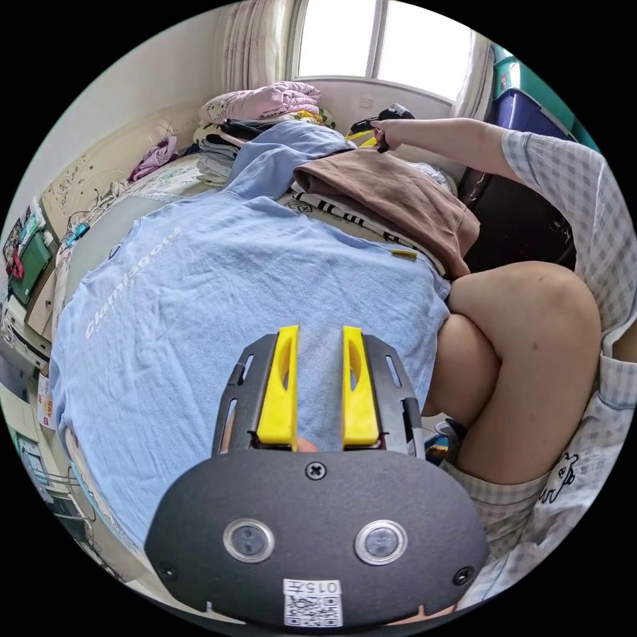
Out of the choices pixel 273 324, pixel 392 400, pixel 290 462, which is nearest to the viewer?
pixel 290 462

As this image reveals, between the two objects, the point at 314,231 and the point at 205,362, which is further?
the point at 314,231

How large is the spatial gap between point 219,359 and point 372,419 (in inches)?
5.76

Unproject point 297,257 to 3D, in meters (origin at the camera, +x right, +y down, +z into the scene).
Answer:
(-0.030, -0.079, 0.216)

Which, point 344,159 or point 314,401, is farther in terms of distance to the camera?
point 344,159

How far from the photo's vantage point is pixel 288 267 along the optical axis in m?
0.21

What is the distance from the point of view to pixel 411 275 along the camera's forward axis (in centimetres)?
22.7

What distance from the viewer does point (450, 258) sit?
26.1cm

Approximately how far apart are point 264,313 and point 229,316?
3.8 centimetres

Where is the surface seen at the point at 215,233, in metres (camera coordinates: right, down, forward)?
(-0.167, -0.141, 0.243)

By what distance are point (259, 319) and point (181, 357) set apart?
3.58 inches

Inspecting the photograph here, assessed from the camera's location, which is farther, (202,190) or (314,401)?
(202,190)

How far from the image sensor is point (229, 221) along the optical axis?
26.2cm

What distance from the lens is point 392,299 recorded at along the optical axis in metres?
0.20

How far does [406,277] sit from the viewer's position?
0.731ft

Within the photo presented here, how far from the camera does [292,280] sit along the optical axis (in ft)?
0.66

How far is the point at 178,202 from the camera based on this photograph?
12.68 inches

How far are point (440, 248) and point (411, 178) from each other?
0.19 meters

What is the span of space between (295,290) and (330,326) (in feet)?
0.18

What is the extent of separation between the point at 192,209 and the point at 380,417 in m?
0.48

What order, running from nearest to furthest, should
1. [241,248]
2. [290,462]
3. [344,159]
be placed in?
[290,462] → [241,248] → [344,159]

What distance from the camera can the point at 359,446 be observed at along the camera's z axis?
2.32 inches

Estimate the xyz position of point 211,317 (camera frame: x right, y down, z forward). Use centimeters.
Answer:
(-11.7, -0.6, 17.6)
